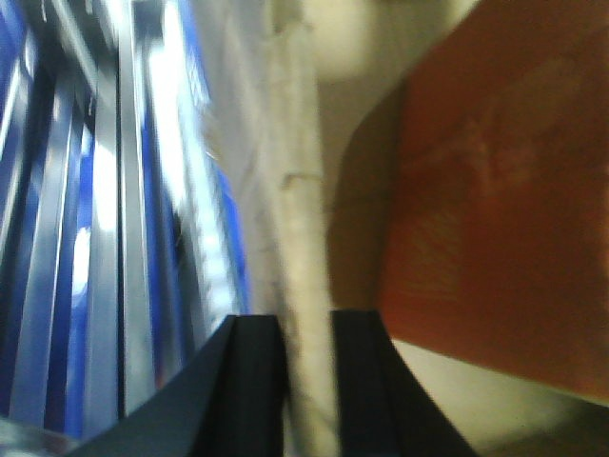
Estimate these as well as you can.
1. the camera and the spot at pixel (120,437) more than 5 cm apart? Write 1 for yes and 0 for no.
1
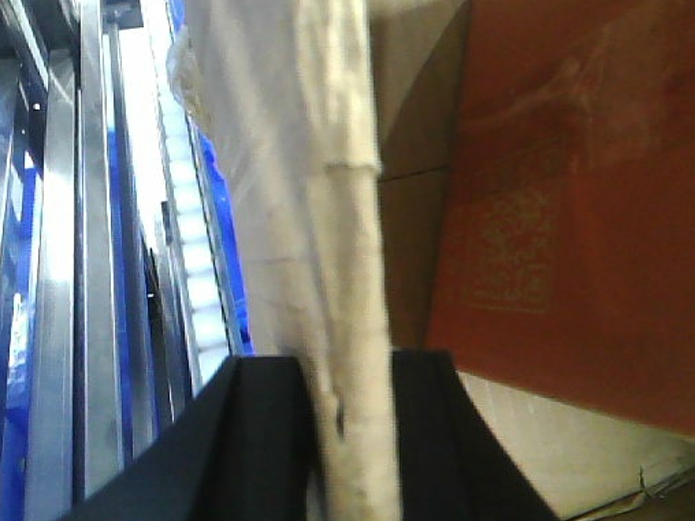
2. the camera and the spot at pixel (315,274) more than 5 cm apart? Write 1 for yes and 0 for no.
1
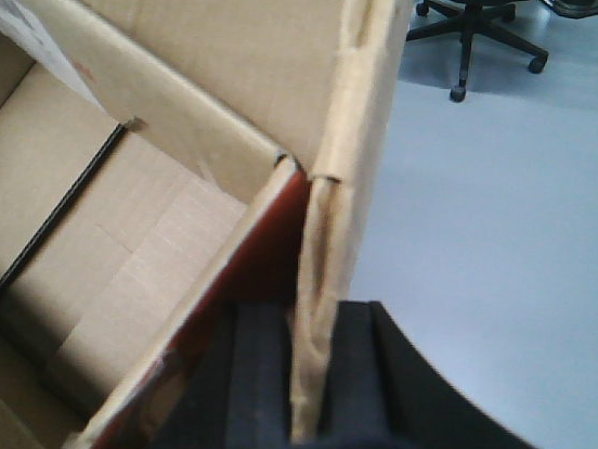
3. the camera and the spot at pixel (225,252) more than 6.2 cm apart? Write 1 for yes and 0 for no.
1
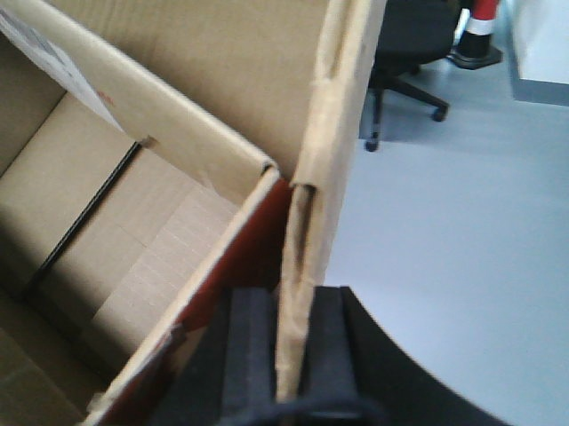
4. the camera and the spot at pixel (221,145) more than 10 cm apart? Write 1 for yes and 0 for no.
1
